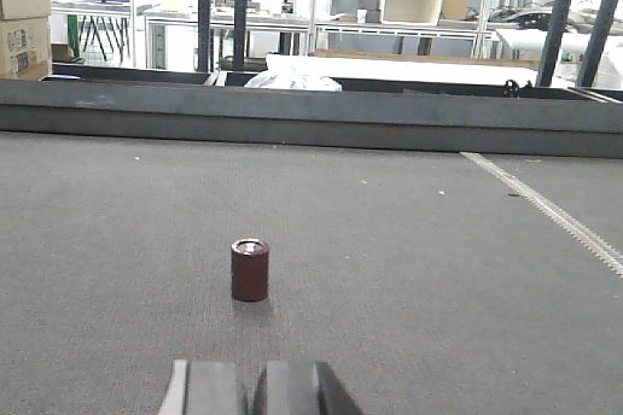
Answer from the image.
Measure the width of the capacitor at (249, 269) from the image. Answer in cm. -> Probably around 2.8 cm.
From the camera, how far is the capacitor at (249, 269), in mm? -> Roughly 447 mm from the viewpoint.
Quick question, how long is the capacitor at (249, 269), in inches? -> I'd guess 2.0 in.
